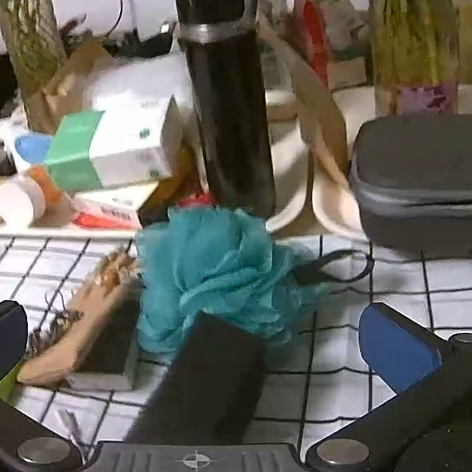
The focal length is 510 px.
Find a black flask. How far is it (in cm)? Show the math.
Pixel: (227, 92)
Edges: (192, 95), (265, 91)
Apparent span = sqrt((265 - 192)^2 + (95 - 91)^2) = 73 px
True span ≈ 6.3 cm
Depth = focal length * true span / apparent span = 510 * 6.3 / 73 = 44.0 cm
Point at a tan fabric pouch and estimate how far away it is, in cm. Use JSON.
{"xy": [94, 323], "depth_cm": 35.4}
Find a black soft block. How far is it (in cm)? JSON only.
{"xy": [210, 384], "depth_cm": 26.7}
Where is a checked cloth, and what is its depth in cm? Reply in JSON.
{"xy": [461, 296], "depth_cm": 36.1}
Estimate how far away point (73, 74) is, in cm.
65.7
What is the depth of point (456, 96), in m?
0.528
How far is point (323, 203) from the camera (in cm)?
48.1
